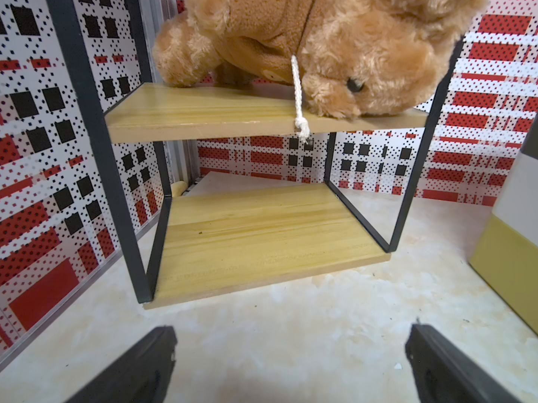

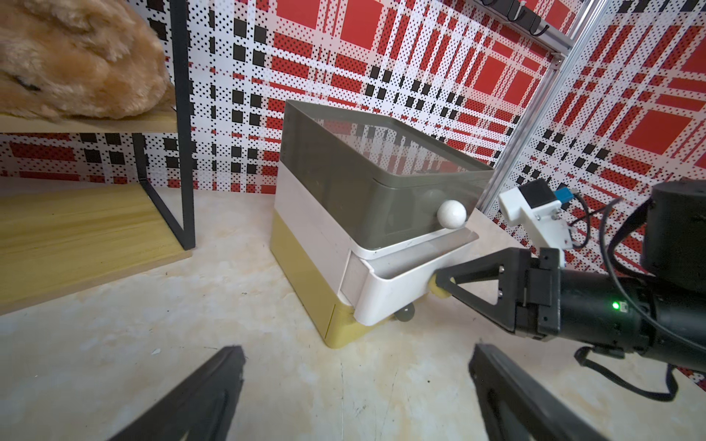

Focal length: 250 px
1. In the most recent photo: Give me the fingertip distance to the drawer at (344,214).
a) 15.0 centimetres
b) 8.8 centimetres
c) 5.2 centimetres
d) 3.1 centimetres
a
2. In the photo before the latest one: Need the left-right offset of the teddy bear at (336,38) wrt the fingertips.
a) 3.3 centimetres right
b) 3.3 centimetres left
a
